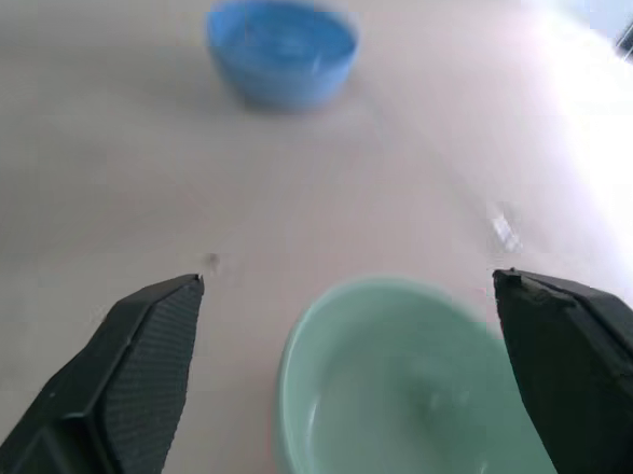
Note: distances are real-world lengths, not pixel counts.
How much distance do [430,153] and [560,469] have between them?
32.0cm

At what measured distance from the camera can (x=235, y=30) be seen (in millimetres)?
362

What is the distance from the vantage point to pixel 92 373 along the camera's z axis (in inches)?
2.41

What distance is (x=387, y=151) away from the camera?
360 mm

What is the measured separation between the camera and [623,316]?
7.0 cm

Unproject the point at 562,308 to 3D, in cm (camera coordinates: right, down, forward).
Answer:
(4.3, 1.3, 7.5)

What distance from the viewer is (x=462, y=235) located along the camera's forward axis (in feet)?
1.04

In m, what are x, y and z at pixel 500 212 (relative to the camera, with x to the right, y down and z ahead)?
(0.148, -0.020, 0.343)

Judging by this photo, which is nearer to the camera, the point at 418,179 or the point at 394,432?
the point at 394,432

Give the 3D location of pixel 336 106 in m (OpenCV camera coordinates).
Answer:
(0.019, -0.119, 0.385)

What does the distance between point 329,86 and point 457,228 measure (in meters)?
0.16

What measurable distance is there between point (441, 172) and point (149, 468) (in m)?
0.33

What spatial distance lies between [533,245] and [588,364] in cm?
28.8

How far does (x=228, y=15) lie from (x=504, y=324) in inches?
13.69

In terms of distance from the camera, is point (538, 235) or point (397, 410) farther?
point (538, 235)

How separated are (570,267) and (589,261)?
0.072 feet

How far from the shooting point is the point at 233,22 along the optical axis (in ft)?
1.18

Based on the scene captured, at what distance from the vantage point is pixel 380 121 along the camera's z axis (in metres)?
0.38

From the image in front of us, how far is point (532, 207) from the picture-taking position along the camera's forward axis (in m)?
0.35

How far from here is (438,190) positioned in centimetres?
34.3

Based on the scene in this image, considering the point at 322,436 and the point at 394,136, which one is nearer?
the point at 322,436
